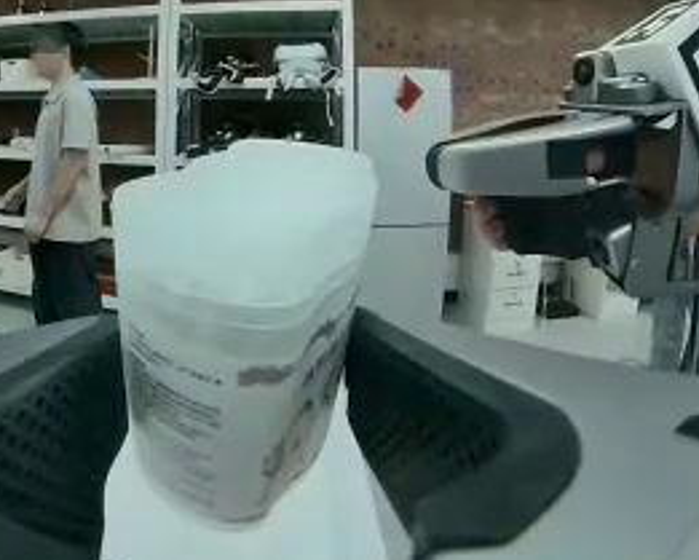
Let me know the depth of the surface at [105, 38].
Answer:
around 238.4 centimeters
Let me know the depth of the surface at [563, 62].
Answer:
around 321.7 centimeters
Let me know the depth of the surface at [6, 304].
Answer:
around 245.4 centimeters
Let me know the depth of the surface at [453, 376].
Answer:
around 10.6 centimeters
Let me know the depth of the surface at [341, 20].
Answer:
around 211.8 centimeters
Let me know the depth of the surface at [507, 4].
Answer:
around 297.9 centimeters
